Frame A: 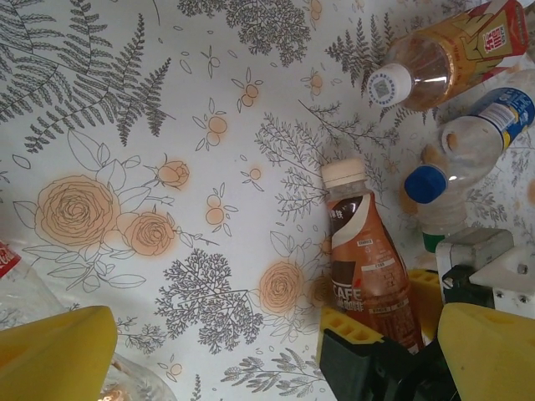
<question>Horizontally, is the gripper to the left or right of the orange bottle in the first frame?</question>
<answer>Left</answer>
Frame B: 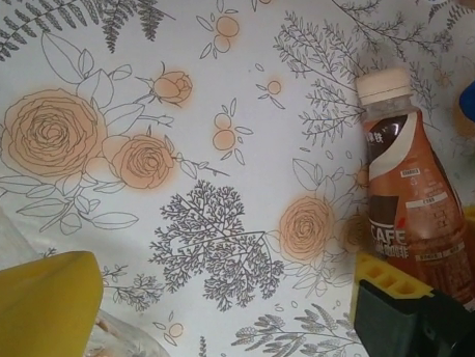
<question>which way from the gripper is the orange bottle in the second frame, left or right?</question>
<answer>Right</answer>
